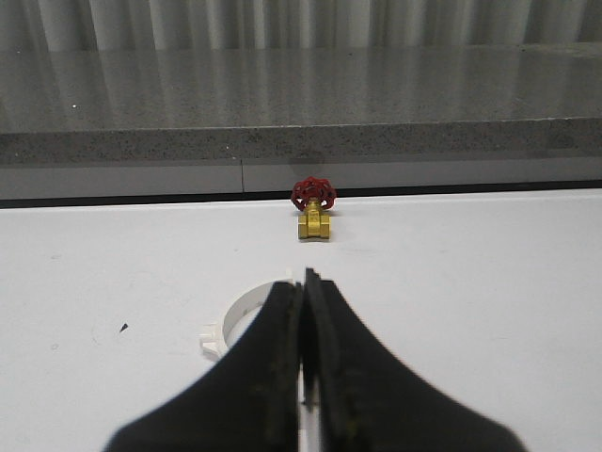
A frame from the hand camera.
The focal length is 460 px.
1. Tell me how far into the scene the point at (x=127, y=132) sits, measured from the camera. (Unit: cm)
54.4 cm
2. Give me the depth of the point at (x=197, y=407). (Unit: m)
0.064 m
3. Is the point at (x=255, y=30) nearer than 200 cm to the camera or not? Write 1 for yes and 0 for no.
1
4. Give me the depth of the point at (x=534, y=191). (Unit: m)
0.596 m
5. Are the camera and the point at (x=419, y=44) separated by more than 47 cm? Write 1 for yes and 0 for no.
1
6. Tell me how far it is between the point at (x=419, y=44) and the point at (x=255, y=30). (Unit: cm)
38.1 cm
